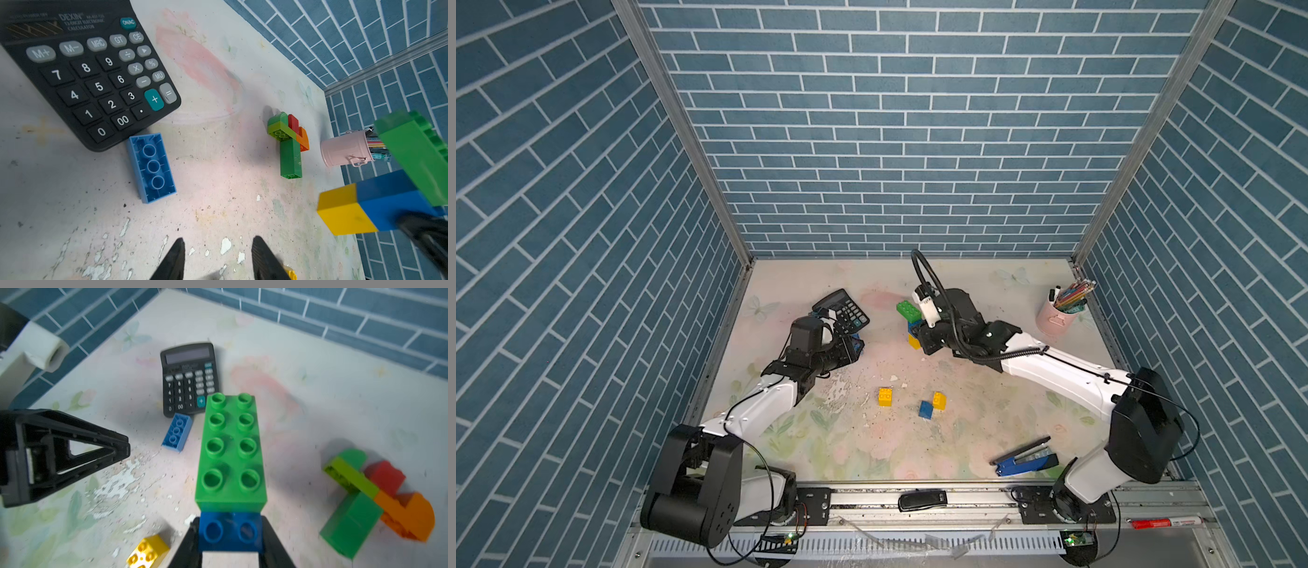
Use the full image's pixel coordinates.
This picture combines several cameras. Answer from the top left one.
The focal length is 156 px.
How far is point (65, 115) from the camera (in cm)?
12.8
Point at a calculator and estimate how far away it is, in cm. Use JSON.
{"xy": [85, 73], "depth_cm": 13.9}
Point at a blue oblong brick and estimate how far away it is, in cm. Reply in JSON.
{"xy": [152, 167], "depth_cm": 16.8}
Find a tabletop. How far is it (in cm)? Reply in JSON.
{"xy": [218, 193], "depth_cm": 23.1}
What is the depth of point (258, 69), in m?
0.380
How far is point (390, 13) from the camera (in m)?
0.437
